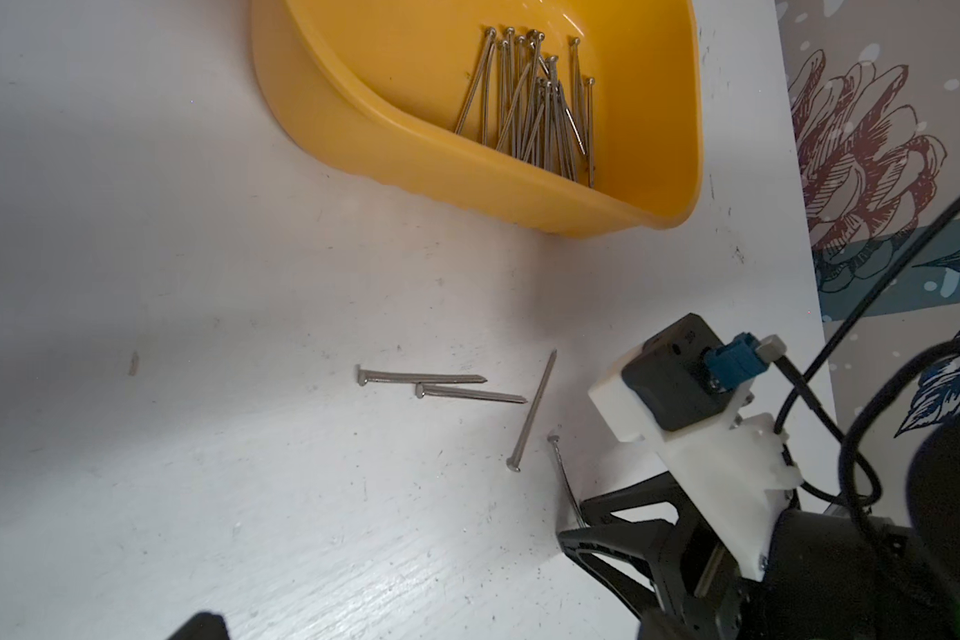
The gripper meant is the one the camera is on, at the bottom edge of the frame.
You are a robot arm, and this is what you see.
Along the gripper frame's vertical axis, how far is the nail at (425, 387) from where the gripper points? Down: 2.2 cm
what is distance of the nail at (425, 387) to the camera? 22.7 cm
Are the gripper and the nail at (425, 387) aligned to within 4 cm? Yep
